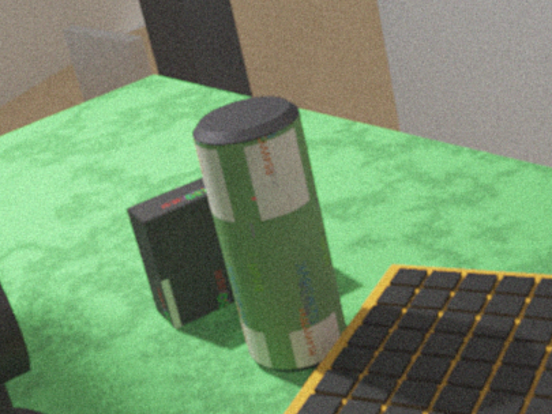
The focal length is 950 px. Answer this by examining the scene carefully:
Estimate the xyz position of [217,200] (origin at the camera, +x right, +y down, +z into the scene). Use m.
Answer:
(-0.028, -0.003, 0.456)

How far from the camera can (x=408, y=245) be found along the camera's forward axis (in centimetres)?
58.6

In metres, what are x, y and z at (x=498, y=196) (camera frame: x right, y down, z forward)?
(0.142, -0.007, 0.620)

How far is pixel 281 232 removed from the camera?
0.45 m

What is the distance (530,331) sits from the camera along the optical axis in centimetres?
45.2

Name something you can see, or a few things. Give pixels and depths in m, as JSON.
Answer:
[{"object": "can", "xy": [271, 230], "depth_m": 0.453}]

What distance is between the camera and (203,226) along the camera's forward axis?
0.54m

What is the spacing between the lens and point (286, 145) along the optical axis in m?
0.44

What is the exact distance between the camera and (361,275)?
56.5 cm

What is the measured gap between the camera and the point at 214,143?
1.437 feet

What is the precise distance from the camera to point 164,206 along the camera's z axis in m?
0.54
